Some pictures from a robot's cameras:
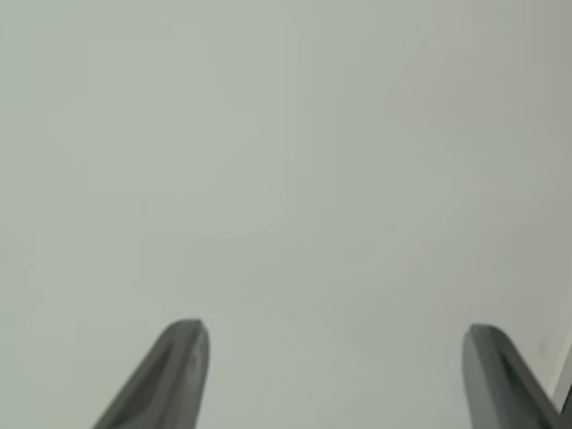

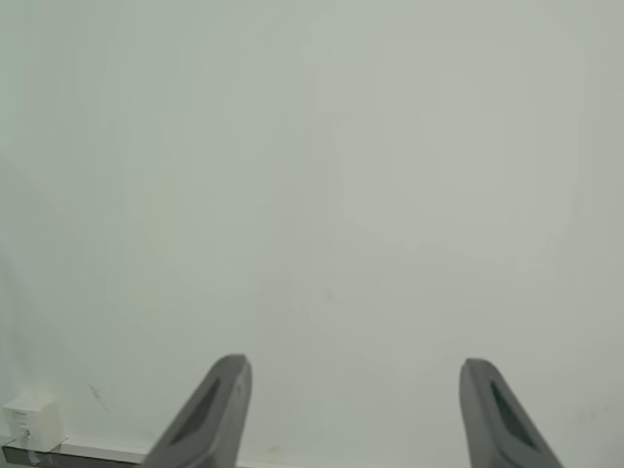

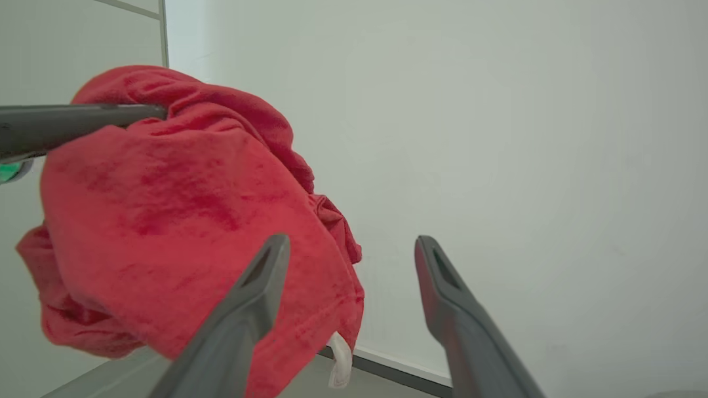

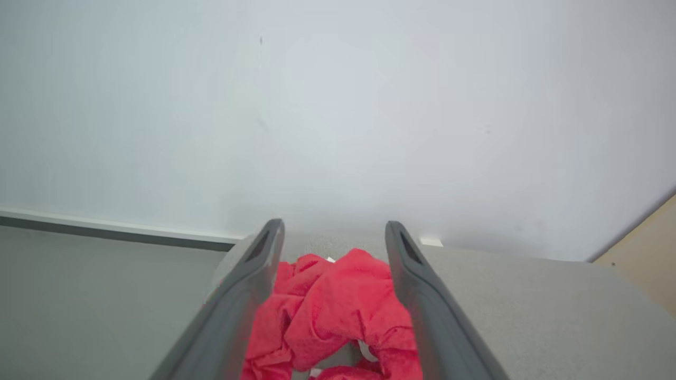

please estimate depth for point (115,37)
15.2 inches
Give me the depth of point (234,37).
15.2 inches
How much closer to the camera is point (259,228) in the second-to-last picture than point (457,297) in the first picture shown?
24.7 inches
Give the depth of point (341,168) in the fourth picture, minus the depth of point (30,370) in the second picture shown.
-18.7 inches
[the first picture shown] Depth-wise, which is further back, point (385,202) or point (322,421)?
Point (322,421)
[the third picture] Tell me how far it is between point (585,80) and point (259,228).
24.3 inches
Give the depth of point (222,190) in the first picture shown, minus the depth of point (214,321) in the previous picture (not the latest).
25.6 inches
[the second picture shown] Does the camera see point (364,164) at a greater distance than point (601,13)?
Yes
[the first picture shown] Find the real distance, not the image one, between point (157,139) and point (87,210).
4.5 inches
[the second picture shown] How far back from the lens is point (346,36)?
26.7 inches
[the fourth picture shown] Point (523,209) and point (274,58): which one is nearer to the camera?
Point (274,58)
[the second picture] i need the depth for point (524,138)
24.6 inches
